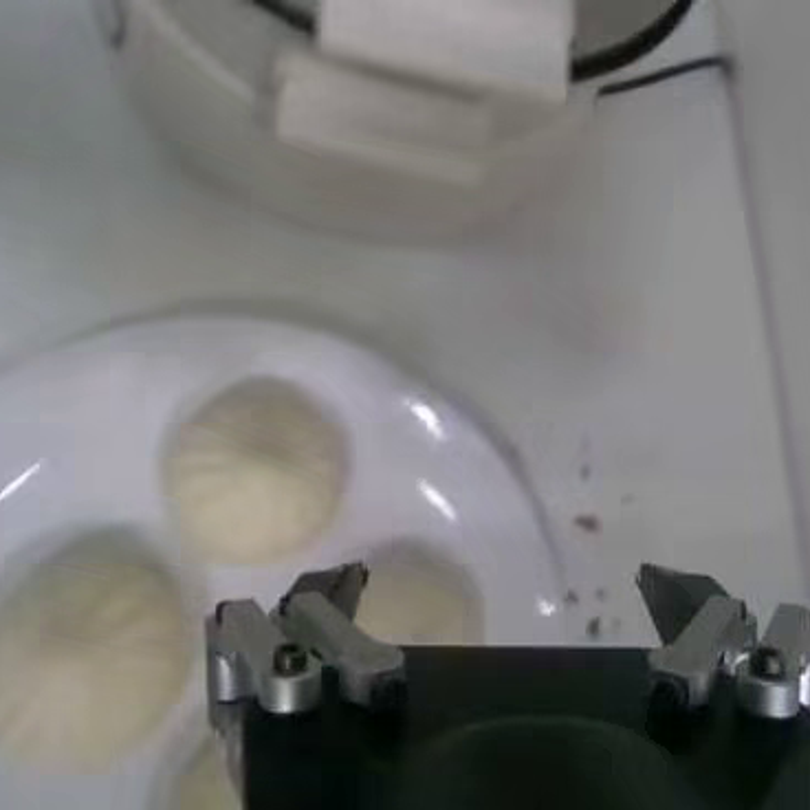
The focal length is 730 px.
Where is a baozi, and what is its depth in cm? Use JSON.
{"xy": [258, 467], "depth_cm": 30.5}
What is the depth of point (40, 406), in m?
0.313
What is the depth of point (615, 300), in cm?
46.2
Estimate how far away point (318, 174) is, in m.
0.361
